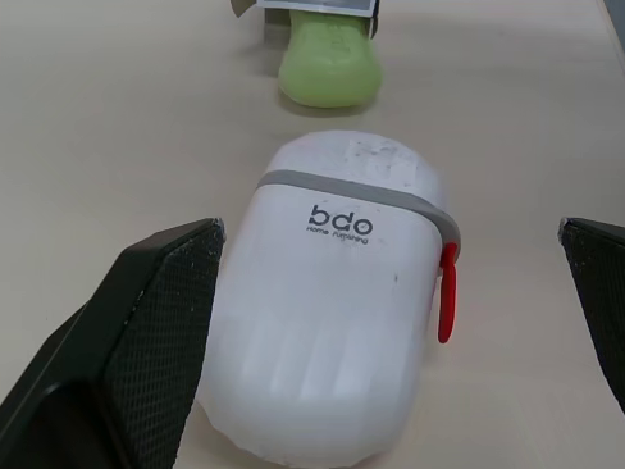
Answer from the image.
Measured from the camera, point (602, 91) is 9.5 inches away.
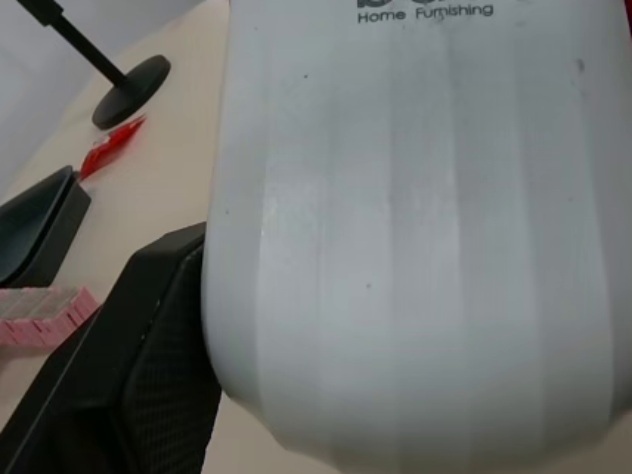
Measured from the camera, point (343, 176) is 2.8 inches away.
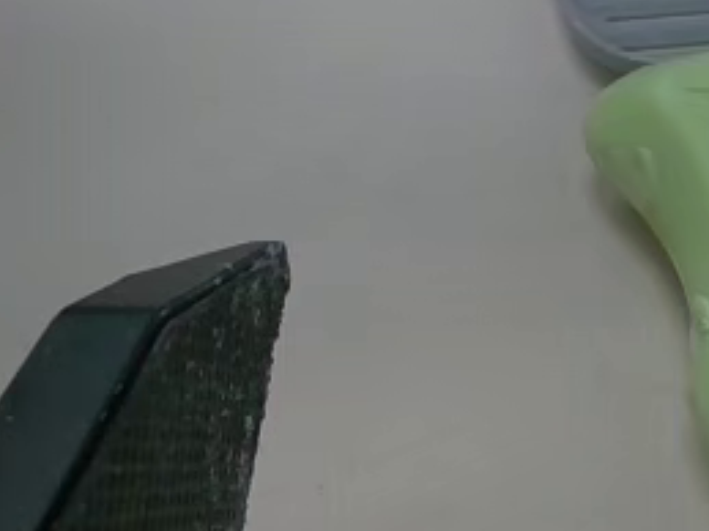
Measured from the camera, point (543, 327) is 6.9 inches away.
